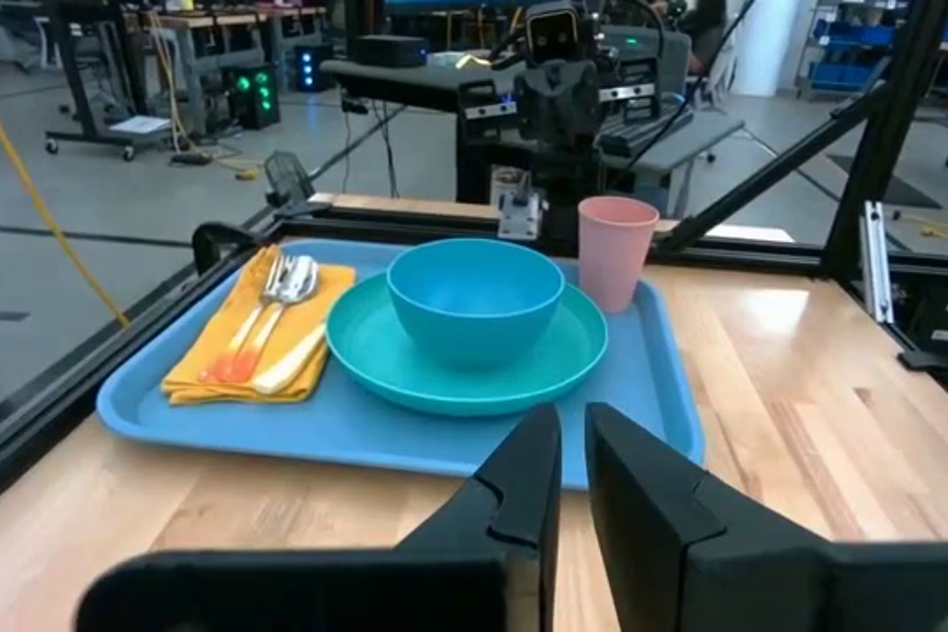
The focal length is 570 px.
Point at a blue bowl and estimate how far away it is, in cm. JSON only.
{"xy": [476, 288], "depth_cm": 53.0}
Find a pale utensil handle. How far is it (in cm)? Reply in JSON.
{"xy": [281, 374], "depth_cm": 45.0}
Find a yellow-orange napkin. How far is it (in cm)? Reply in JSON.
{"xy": [190, 392], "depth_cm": 43.5}
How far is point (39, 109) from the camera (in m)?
4.413
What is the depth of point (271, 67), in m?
4.429
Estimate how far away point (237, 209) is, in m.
3.055
